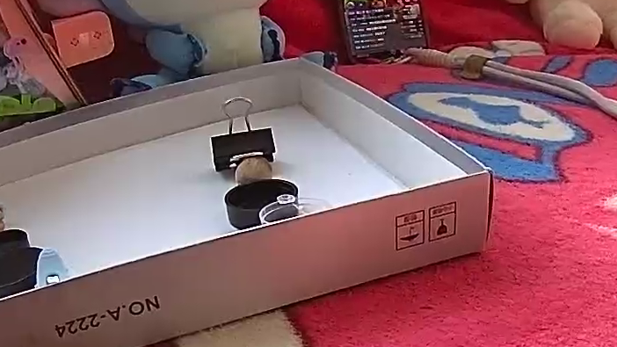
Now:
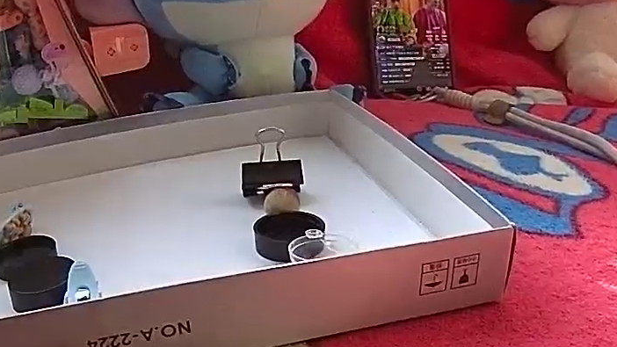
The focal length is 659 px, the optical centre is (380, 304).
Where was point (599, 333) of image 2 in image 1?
[590, 276]
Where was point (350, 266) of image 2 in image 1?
[320, 224]
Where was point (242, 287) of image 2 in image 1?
[209, 255]
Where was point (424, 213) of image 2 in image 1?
[401, 170]
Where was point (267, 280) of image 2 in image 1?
[235, 246]
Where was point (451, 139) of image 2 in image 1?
[427, 96]
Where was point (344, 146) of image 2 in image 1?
[317, 112]
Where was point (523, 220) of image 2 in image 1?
[504, 169]
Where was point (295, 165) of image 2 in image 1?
[266, 134]
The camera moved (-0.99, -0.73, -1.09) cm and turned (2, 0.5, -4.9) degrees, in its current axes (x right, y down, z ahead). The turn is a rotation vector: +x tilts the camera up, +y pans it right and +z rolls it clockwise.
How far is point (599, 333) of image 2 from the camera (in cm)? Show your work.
Same point in image 1: (590, 276)
Lens distortion: too large to triangulate
Estimated depth ~ 26.3 cm
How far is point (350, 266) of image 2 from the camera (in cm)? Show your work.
Same point in image 1: (320, 224)
Lens distortion: small
Without the rotation = (320, 224) rotated by (-2, -0.5, 4.9) degrees = (320, 242)
Disparity in x = 320 - 350 = -30 px
Pixels from centre = 320 - 380 = -60 px
Depth = (focal length * move right - pixels from centre * move ahead) / disparity = (659 * (-0.99) - (-60) * (-1.09)) / (-30) = (-652.41 - 65.4) / (-30) = -717.81 / (-30) = 23.9 cm
